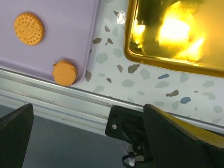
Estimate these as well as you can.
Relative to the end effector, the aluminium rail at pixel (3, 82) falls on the left.
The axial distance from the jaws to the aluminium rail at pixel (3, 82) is 159 mm.
